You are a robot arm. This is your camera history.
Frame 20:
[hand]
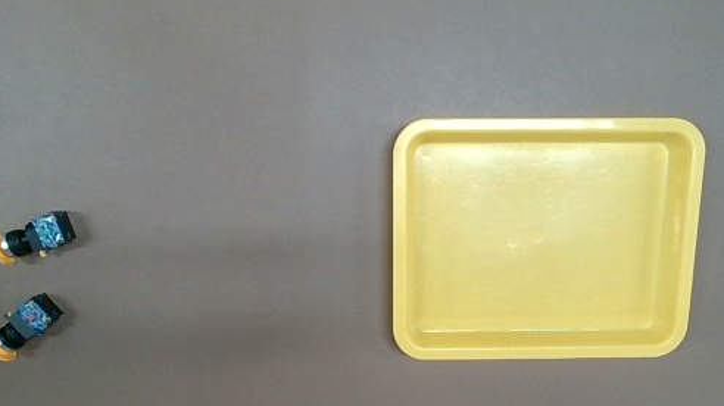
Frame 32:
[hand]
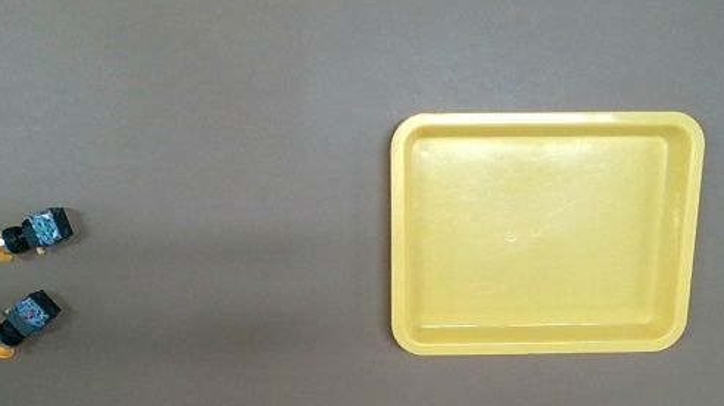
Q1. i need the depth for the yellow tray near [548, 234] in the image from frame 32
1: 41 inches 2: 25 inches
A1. 2

